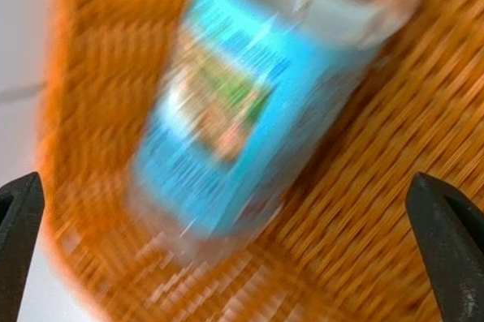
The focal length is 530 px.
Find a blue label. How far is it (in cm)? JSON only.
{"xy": [261, 84], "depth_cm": 16.3}
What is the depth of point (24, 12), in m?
0.194
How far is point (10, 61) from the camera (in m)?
0.204
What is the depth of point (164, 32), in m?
0.210
